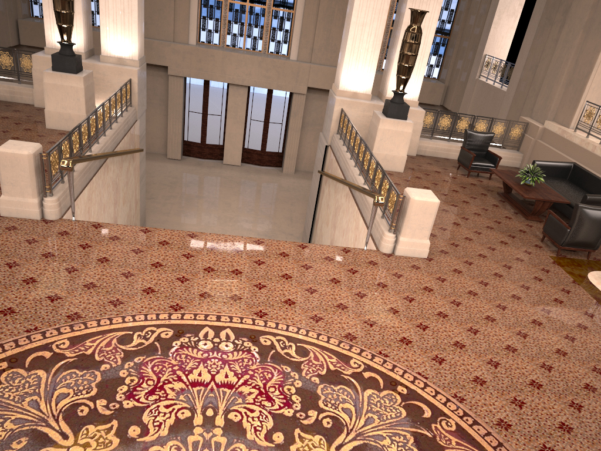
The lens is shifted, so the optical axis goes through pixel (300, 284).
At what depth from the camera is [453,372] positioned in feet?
15.9

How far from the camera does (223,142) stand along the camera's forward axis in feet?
59.3

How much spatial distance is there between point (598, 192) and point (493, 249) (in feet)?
10.5

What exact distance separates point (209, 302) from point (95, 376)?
4.71ft

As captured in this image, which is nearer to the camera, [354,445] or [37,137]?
[354,445]

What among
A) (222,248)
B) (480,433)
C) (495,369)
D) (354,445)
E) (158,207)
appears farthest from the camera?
(158,207)

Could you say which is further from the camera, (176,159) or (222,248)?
(176,159)

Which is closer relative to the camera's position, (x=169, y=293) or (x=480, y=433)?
(x=480, y=433)

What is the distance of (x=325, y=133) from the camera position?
11517mm

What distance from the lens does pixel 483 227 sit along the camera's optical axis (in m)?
8.21

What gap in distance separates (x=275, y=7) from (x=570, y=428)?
628 inches

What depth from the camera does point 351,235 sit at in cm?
833

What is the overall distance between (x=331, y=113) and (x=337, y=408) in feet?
27.1

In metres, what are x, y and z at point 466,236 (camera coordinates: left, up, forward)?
(-2.50, 0.72, 7.76)

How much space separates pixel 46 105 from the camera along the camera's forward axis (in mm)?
9002

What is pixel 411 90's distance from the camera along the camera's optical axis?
10.9 metres

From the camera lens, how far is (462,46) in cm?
1658

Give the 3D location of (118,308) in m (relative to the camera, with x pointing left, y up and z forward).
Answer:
(1.72, -0.22, 4.90)

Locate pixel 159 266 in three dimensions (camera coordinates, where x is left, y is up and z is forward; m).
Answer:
(1.54, 0.20, 5.67)

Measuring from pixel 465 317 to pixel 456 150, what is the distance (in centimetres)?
693

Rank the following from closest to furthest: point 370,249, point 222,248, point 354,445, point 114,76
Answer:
1. point 354,445
2. point 222,248
3. point 370,249
4. point 114,76

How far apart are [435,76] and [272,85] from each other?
5.75 metres

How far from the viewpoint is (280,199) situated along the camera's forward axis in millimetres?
16114
